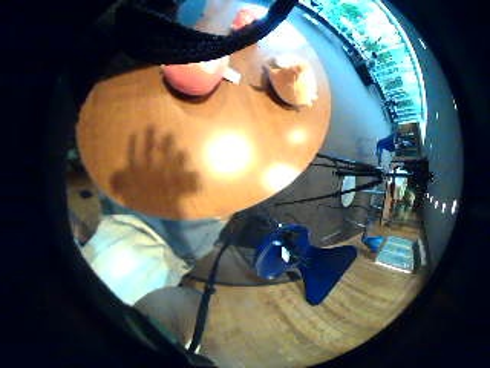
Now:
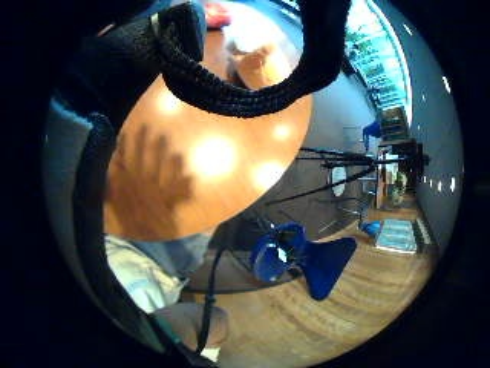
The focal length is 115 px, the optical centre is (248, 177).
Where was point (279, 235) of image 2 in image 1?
[285, 234]
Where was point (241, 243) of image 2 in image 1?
[247, 240]
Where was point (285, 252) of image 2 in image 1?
[288, 251]
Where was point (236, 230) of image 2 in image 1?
[244, 226]
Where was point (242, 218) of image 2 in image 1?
[253, 216]
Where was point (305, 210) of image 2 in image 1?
[312, 216]
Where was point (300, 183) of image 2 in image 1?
[311, 188]
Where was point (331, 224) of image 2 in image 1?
[335, 234]
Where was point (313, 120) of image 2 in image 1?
[329, 128]
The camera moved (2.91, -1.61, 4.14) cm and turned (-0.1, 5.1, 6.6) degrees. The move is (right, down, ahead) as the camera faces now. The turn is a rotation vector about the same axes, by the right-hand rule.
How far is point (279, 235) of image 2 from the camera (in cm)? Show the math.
Match in image 1: (285, 234)
Lens distortion: too large to triangulate
Depth by eye ≈ 62.3 cm
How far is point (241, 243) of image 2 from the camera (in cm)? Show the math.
Match in image 1: (247, 240)
Lens distortion: too large to triangulate
Depth by eye ≈ 101.8 cm
